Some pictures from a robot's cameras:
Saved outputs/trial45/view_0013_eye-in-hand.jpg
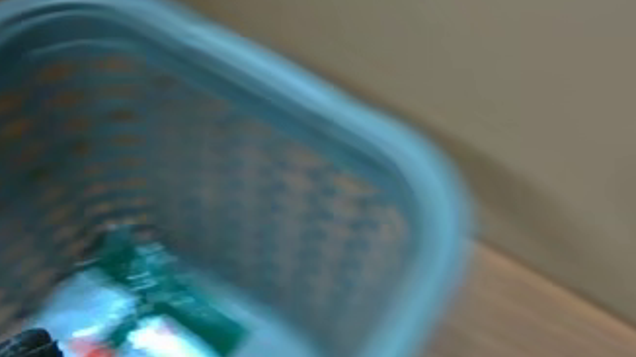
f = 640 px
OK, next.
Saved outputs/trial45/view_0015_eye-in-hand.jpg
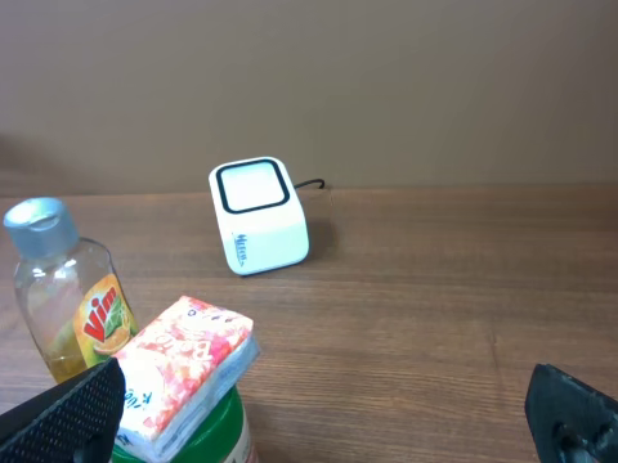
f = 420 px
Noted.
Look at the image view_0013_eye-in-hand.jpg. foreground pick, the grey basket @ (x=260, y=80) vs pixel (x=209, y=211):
the grey basket @ (x=260, y=80)
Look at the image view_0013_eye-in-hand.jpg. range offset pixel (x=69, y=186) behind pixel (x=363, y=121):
5.2 in
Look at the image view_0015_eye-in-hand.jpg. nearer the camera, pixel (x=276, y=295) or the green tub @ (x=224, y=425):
the green tub @ (x=224, y=425)
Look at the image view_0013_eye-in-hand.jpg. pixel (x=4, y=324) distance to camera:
19.3 in
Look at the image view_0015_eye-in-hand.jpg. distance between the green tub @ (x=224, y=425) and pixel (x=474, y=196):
18.3 in
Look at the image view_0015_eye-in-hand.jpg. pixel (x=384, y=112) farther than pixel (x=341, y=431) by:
11.3 in
